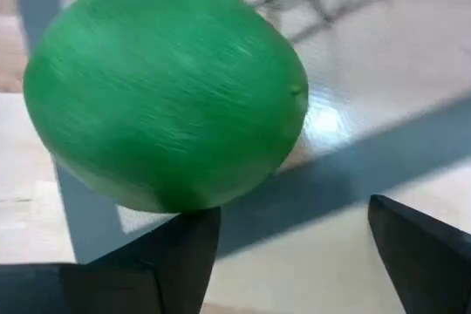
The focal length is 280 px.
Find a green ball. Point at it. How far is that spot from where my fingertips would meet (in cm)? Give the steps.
Where the fingertips would meet: pixel (294, 209), depth: about 11.0 cm
Green ball: pixel (166, 87), depth: about 6.2 cm
Ahead = object depth - fingertip depth = 6.2 - 11.0 = -4.8 cm
Right of the fingertips: about -3.3 cm
Down from the fingertips: about -3.5 cm
Straight-line distance = sqrt(ahead^2 + right^2 + down^2) = sqrt((-4.8)^2 + (-3.3)^2 + (-3.5)^2) = 6.8 cm
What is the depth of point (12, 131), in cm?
14.1
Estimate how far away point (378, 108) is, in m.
0.12
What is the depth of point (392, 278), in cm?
9.0
